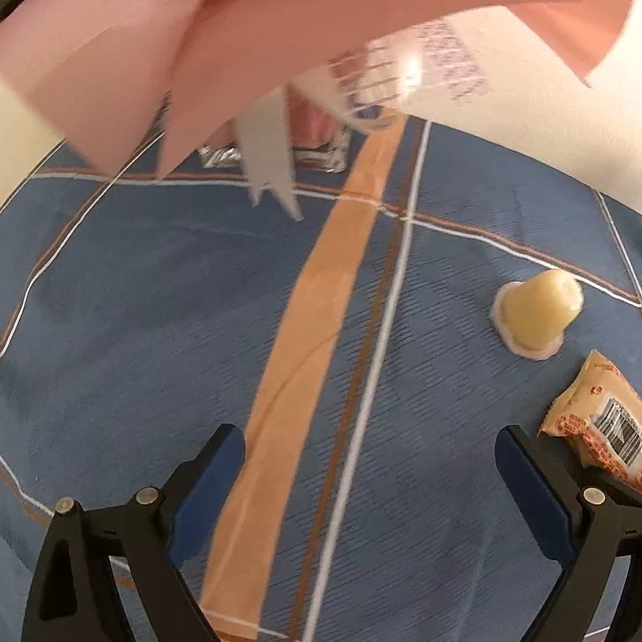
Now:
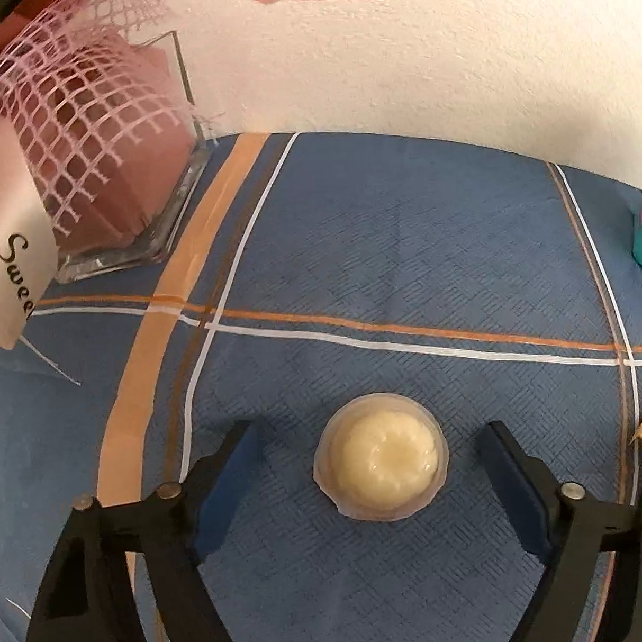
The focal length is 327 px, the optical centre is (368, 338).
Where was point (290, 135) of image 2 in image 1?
[425, 120]
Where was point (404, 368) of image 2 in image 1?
[537, 271]
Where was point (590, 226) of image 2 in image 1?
[619, 232]
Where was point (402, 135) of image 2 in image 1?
[500, 146]
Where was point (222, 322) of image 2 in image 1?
[415, 219]
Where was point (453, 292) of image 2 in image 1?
[553, 242]
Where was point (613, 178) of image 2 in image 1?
[633, 209]
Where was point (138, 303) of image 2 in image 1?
[326, 191]
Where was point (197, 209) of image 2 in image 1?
[366, 147]
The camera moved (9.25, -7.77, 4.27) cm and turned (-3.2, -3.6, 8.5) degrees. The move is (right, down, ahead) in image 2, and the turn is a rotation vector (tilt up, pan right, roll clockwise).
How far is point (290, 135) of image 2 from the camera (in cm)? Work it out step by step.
In image 1: (425, 120)
Lens distortion: too large to triangulate
Depth by eye ≈ 19.7 cm
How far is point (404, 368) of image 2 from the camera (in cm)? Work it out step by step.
In image 1: (537, 271)
Lens distortion: too large to triangulate
Depth by eye ≈ 12.5 cm
